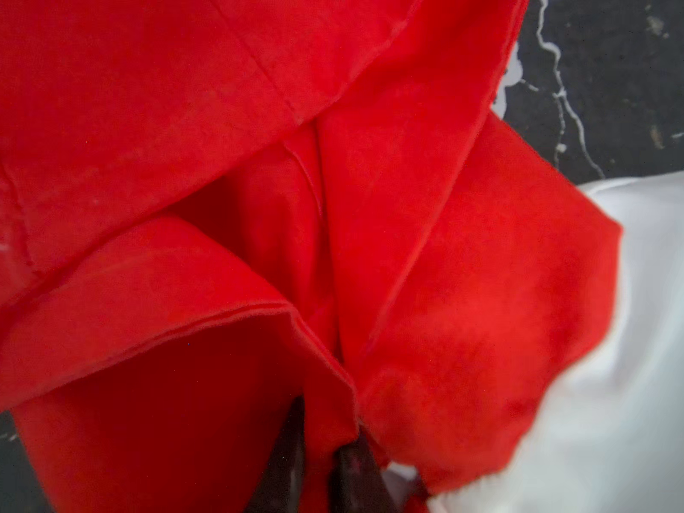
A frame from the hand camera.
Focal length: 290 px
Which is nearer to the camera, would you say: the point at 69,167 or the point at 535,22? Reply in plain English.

Should be the point at 69,167.

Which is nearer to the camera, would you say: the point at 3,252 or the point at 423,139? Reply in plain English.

Should be the point at 3,252.

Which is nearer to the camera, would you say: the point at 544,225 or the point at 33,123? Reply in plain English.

Should be the point at 33,123.

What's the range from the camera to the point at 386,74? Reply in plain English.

Maybe 90 mm.

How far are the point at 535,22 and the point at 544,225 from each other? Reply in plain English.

The distance is about 71 mm.

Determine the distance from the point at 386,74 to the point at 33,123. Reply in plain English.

About 94 mm, straight-line.

